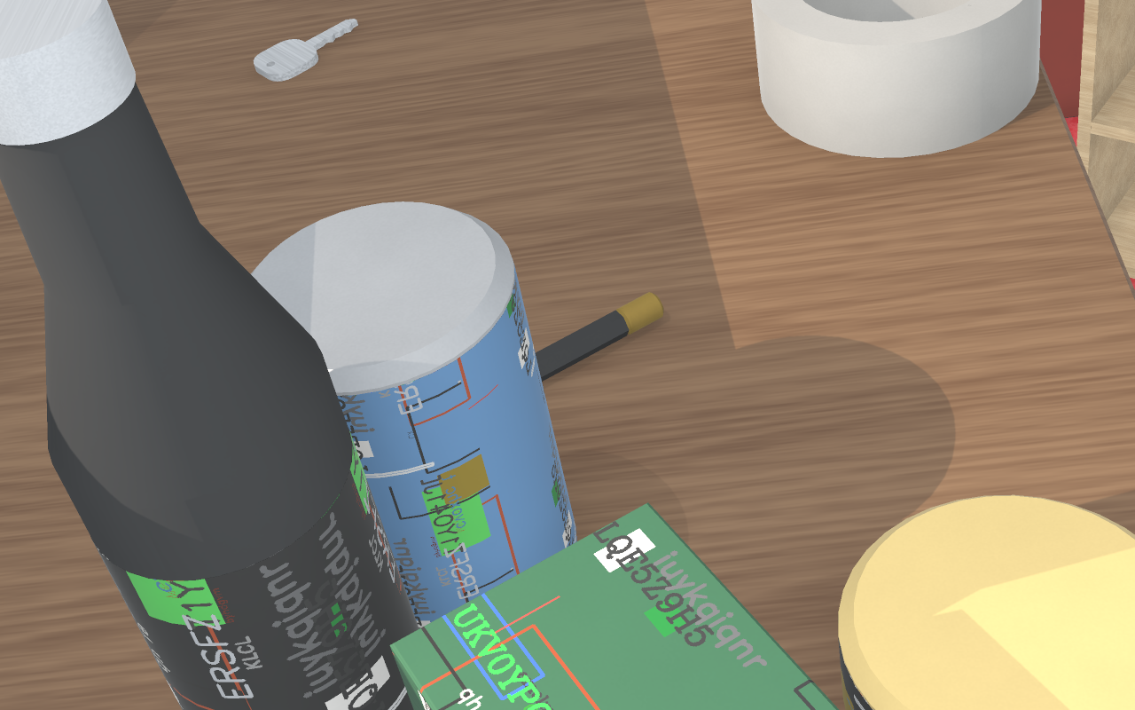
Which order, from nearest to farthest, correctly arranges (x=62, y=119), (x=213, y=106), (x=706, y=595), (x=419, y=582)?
(x=62, y=119) → (x=706, y=595) → (x=419, y=582) → (x=213, y=106)

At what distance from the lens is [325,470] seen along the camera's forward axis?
34.0 centimetres

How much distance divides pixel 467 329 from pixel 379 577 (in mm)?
64

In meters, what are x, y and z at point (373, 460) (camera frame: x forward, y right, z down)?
(0.400, -0.048, 0.026)

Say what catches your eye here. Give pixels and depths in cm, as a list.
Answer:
- can [433, 390]: 39.0 cm

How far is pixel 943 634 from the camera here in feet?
1.285

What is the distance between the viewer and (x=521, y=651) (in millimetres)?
329

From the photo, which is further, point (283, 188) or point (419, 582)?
point (283, 188)

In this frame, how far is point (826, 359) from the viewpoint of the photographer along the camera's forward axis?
522 millimetres

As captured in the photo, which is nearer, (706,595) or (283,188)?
(706,595)

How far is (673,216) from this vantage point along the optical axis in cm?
59.2

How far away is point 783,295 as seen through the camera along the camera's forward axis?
54.9 cm

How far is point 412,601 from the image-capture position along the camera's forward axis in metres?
0.436

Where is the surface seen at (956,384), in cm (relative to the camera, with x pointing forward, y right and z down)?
(50.4, 12.1, 0.9)

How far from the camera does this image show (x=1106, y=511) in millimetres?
457

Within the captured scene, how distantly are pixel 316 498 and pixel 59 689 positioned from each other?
176 mm

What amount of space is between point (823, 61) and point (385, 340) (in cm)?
25.5

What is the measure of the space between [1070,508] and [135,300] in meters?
0.242
